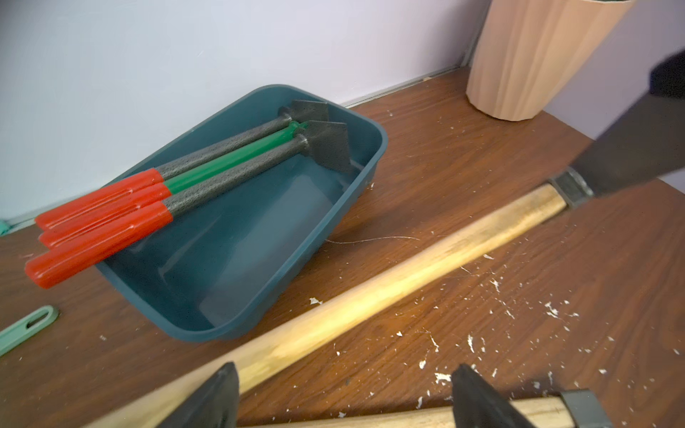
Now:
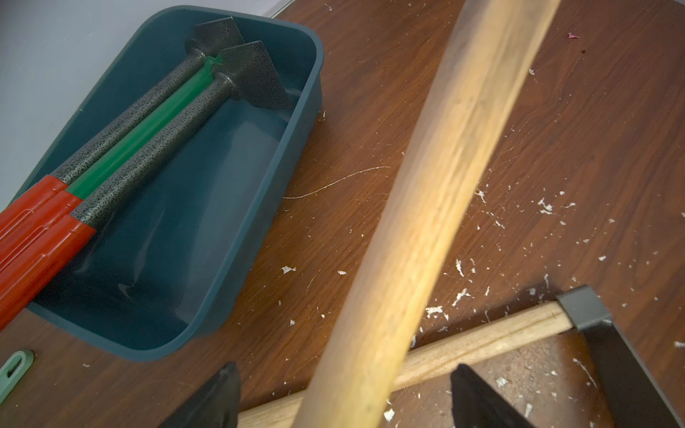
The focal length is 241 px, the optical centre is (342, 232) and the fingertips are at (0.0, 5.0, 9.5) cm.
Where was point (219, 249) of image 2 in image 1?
[258, 267]
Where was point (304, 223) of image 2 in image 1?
[338, 265]
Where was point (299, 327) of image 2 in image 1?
[314, 357]
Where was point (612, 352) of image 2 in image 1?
out of view
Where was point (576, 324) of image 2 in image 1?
[577, 424]
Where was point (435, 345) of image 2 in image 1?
[441, 409]
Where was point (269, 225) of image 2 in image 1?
[309, 258]
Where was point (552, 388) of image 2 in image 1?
out of view
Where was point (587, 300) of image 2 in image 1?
[589, 403]
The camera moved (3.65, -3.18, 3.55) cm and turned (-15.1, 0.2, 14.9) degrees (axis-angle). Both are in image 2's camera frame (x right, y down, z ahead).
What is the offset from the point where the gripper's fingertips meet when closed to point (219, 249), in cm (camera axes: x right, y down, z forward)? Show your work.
In image 1: (258, 267)
Lens distortion: small
Corrected for the turn = (258, 267) rotated by (15.1, -0.2, -14.9) degrees = (262, 224)
Shift in x = 262 - 219 = 43 px
Pixels from centre = 262 - 342 = -80 px
Depth = (focal length * move right - pixels from centre * move ahead) / shift = (241 * 3.65 - (-80) * 3.55) / 43 = (879.65 - (-284)) / 43 = 1163.65 / 43 = 27.1 cm
Right of the camera ~ -14.0 cm
Down from the camera ~ 1.8 cm
From the fingertips = (right, down, depth) - fingertips = (-14.0, 1.8, 27.1) - (0.0, 5.0, 9.5) = (-14.0, -3.2, 17.6) cm
Between the fingers? no
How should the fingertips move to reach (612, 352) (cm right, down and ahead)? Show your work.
In image 1: out of view, so can't triangulate
Depth ~ 19.6 cm
Right of the camera ~ 22.1 cm
Down from the camera ~ 9.1 cm
From the fingertips = (right, down, depth) - fingertips = (22.1, 9.1, 19.6) - (0.0, 5.0, 9.5) = (22.1, 4.1, 10.1) cm
Between the fingers? no
